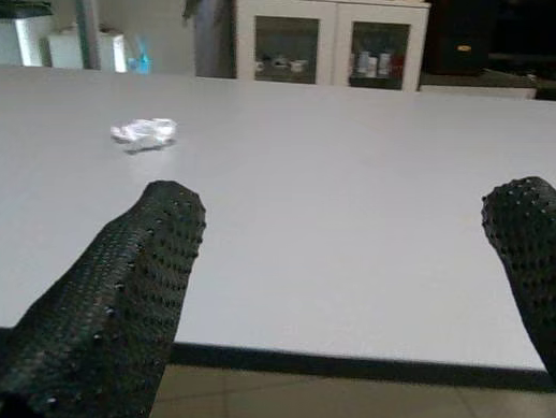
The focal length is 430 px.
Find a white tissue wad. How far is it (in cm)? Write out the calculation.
Pixel: (141, 134)
Endpoints: (112, 137), (175, 132)
Apparent size = √((175 - 112)² + (137 - 132)²) = 63 px
Physical size ≈ 6.6 cm
Distance from the camera = focal length · physical size / apparent size = 430 · 6.6 / 63 = 45.0 cm
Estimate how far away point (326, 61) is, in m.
1.430
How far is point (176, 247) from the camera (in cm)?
8.6
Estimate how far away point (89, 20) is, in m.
1.487
